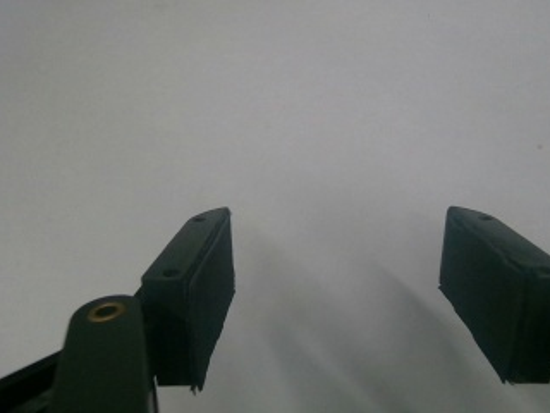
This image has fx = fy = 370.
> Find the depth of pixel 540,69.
About 0.159 m from the camera.
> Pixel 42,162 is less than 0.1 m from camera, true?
no
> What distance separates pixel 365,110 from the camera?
Its depth is about 0.161 m.
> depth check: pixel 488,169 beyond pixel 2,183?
no
